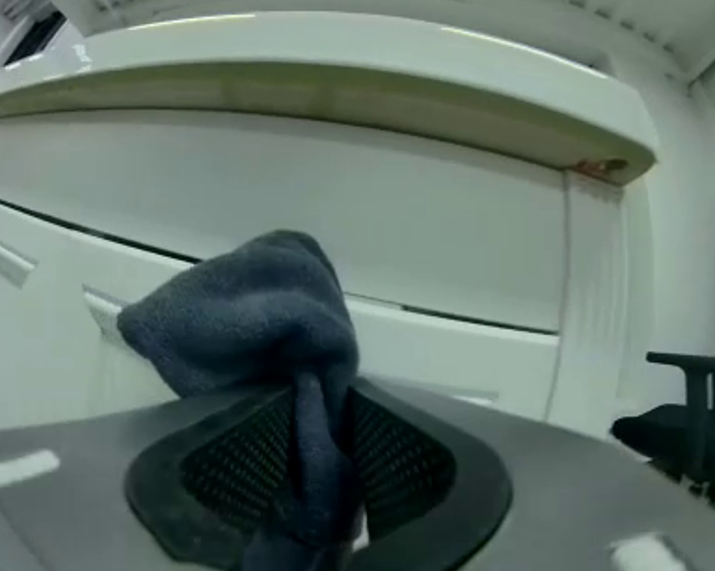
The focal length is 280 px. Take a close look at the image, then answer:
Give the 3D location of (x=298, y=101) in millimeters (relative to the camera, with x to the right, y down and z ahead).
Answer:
(-29, -94, 122)

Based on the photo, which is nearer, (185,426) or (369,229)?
(185,426)

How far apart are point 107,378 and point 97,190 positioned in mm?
114

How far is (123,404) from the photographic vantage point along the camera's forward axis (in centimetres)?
11.7

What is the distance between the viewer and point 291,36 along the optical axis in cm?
10.1

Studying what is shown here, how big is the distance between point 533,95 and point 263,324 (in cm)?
15.0

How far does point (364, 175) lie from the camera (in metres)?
0.129

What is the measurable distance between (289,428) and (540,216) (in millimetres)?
150

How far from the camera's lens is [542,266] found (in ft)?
0.418

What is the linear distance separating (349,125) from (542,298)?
0.427 feet

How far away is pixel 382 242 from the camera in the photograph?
0.126 m

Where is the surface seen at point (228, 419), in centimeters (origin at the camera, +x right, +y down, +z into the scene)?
(-3.5, 3.9, 7.2)

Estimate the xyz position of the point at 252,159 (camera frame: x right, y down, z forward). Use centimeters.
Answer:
(-5.4, -6.5, 12.8)

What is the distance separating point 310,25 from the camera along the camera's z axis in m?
0.102

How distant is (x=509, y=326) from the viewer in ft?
0.406

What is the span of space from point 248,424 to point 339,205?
3.83 inches

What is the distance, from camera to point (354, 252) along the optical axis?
12.6 cm

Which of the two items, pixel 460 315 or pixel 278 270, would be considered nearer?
pixel 278 270

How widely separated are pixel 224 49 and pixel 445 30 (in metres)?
0.113

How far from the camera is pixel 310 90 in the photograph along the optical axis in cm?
11.5

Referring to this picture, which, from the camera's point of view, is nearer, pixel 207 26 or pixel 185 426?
pixel 185 426
